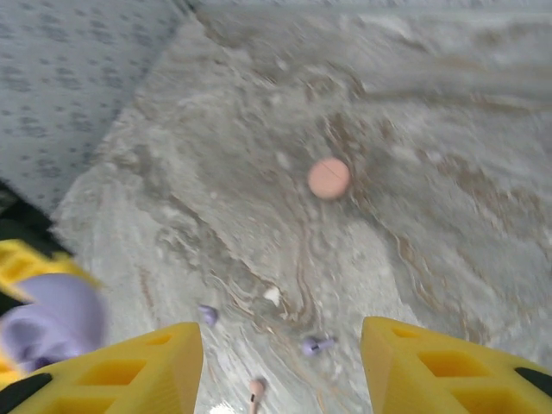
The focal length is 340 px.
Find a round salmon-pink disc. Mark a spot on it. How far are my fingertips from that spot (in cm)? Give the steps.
Where the fingertips would meet: pixel (280, 334), depth ≈ 9.3 cm
Round salmon-pink disc: pixel (328, 179), depth ≈ 38.8 cm
Forward = object depth − fingertip depth = 38.8 − 9.3 = 29.5 cm
Right of the fingertips ≈ 5.8 cm
Down from the fingertips ≈ -6.7 cm
Total distance = √(forward² + right² + down²) = √(29.5² + 5.8² + (-6.7)²) = 30.8 cm
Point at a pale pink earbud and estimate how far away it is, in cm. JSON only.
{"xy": [257, 388], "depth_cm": 34.8}
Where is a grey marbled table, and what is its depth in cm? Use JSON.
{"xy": [431, 129], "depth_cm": 37.7}
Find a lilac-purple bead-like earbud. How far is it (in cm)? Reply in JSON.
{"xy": [207, 314], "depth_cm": 40.1}
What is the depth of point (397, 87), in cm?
41.9
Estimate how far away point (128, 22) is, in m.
0.71
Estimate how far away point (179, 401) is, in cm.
7.5
